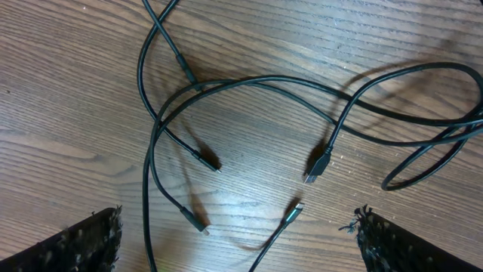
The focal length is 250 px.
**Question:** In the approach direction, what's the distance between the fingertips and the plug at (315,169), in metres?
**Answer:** roughly 0.14 m

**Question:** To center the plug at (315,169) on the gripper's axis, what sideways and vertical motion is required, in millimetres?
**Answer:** right: 74 mm / down: 66 mm

